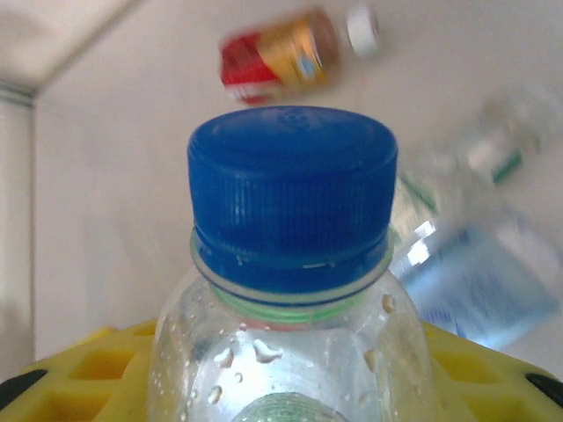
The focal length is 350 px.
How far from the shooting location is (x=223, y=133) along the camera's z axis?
0.260 ft

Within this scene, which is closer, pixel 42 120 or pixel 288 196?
pixel 288 196

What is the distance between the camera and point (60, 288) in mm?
547

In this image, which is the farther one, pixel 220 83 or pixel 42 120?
pixel 42 120

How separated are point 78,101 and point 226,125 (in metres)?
0.592

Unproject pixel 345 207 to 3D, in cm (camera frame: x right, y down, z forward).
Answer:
(1.3, -0.1, 6.8)

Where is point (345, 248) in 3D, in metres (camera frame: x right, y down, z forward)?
(0.013, 0.008, 0.071)

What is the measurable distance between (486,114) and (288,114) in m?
0.158

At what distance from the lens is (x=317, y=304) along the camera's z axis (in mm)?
71

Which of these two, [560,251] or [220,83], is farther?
[220,83]

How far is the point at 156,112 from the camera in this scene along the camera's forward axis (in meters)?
0.439

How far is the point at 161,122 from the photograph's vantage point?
43.1 centimetres

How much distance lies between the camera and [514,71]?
0.735 ft

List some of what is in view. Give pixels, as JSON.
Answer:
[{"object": "clear blue-capped bottle", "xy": [290, 290]}]

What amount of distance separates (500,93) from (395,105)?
0.069 m

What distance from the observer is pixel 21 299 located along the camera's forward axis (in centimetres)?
63.3

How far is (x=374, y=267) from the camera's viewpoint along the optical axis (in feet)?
0.252

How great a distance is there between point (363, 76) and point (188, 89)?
0.218m
